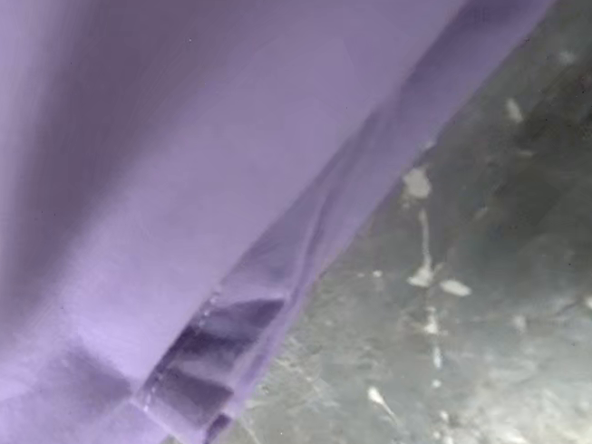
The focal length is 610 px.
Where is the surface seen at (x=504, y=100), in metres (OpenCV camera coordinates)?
(0.031, -0.018, 0.120)

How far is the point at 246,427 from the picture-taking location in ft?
0.573

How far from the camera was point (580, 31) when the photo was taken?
0.113m

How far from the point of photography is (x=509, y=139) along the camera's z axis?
122mm

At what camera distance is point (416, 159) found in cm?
12.9

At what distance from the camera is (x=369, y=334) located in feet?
0.481

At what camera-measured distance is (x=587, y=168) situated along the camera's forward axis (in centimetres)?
11.8

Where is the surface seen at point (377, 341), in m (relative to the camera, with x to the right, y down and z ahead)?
(0.016, 0.025, 0.146)

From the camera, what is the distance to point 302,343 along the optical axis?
0.511 feet

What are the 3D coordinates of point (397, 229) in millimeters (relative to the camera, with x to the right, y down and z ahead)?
(18, 2, 136)

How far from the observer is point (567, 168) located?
0.119 m

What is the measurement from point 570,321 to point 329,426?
0.191ft

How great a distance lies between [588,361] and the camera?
5.06 inches
